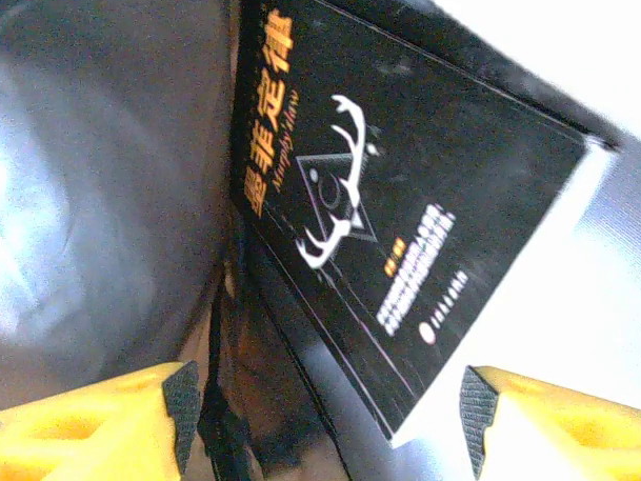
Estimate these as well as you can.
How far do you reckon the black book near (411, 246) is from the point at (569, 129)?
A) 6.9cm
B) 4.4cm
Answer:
A
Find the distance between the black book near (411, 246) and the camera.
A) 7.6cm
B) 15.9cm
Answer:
B
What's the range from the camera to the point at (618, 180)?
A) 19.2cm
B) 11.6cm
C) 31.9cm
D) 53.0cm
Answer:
B
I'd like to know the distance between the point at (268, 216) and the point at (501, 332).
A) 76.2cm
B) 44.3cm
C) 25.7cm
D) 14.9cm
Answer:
D
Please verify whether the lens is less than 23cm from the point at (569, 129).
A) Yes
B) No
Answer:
A
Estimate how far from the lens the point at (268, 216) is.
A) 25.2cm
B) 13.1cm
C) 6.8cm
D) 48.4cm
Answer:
A
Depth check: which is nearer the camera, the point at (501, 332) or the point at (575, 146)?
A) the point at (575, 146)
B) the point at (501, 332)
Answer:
A
